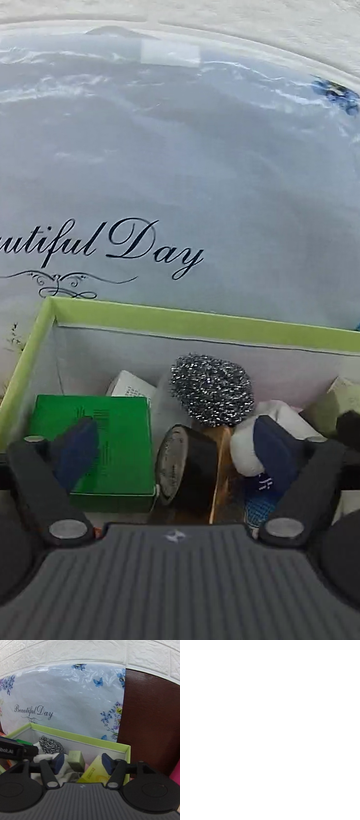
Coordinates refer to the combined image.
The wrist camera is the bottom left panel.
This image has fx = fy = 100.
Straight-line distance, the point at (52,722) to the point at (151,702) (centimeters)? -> It comes to 22.6 cm.
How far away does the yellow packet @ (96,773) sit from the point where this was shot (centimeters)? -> Roughly 14.9 cm.
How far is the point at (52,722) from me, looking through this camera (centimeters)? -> Close to 24.5 cm.
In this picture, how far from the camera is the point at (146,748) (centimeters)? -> I'd say 20.1 cm.
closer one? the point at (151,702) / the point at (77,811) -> The nearer one is the point at (77,811).
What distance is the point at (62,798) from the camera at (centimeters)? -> The camera is 4.4 cm from the point at (62,798).
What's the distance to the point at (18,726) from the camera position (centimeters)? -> Roughly 30.3 cm.
